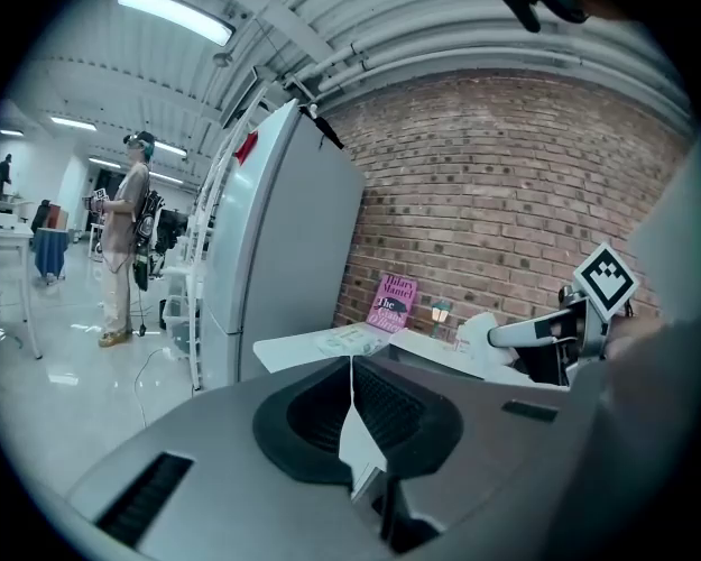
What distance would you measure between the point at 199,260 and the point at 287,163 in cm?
67.8

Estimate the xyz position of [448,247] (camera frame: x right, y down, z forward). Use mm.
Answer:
(420, -141, 664)

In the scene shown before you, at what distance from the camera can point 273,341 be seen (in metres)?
0.41

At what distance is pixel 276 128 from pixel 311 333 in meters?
0.69

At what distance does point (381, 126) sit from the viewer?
891 millimetres

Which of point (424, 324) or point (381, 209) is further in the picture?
point (381, 209)

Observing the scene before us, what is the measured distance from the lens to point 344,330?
491 mm

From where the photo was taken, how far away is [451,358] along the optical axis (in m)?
0.35

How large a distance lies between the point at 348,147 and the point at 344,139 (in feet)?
0.38

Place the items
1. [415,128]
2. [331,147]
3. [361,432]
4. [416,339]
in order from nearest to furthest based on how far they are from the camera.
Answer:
[361,432], [416,339], [331,147], [415,128]

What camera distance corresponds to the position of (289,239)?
1.883 feet

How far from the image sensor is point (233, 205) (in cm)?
51.5

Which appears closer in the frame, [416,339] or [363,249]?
[416,339]

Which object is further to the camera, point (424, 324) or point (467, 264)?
point (424, 324)

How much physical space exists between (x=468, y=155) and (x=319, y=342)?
101.8cm

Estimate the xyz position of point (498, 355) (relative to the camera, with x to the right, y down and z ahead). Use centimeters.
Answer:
(18.0, 9.2, 15.9)

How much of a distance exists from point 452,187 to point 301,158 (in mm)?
666

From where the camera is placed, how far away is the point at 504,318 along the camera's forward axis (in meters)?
0.52

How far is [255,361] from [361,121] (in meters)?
1.64

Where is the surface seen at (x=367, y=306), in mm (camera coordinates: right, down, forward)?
(86, 136, 864)

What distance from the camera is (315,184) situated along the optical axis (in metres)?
0.60

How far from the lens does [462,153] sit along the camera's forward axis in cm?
62.1

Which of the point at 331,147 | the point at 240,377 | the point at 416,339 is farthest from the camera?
the point at 331,147
